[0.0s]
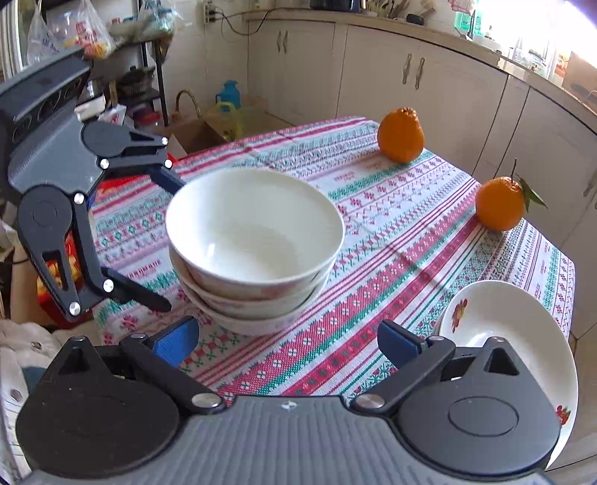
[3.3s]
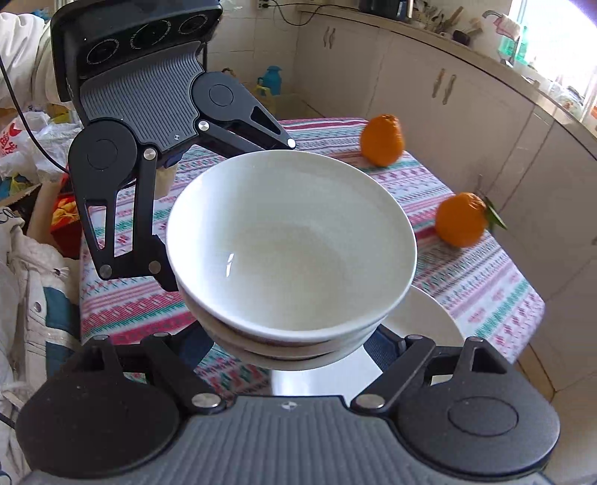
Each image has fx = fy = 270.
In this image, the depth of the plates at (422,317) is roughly 24.1 cm.
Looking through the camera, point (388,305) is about 9.2 cm away.
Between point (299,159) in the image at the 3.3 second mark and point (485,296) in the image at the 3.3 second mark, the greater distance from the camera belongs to point (485,296) in the image at the 3.3 second mark.
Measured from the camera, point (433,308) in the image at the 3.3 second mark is 23.6 cm away.
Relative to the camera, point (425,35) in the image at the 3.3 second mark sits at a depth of 74.4 cm.
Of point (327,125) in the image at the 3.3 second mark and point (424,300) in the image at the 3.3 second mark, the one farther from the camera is point (327,125) in the image at the 3.3 second mark.
